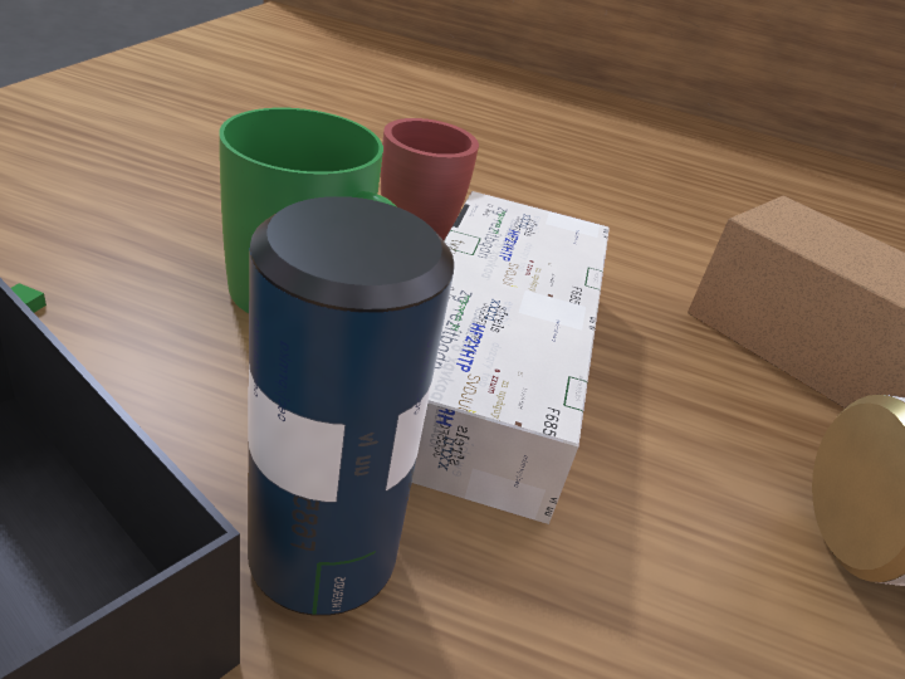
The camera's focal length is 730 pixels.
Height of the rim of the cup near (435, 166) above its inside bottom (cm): 6.0
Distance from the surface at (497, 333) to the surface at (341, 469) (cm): 13.2
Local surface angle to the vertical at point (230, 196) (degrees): 1
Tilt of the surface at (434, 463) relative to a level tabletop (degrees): 90
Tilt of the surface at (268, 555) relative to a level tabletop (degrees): 90
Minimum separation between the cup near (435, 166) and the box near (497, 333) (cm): 0.9
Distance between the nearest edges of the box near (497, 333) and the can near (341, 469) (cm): 2.0
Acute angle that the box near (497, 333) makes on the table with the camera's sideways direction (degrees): 76
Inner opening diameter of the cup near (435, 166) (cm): 4.9
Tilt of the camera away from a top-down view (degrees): 54
